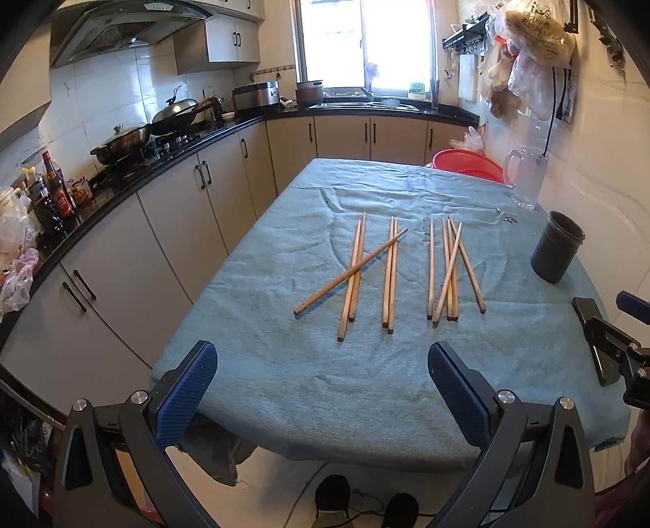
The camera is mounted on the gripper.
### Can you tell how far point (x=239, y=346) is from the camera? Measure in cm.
roughly 26.1 cm

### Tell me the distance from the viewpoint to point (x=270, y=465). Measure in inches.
roughly 26.4 in

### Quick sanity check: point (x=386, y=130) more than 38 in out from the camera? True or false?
true

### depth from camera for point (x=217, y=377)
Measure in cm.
roughly 23.2 cm

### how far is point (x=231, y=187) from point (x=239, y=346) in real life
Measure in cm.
roughly 126.9 cm

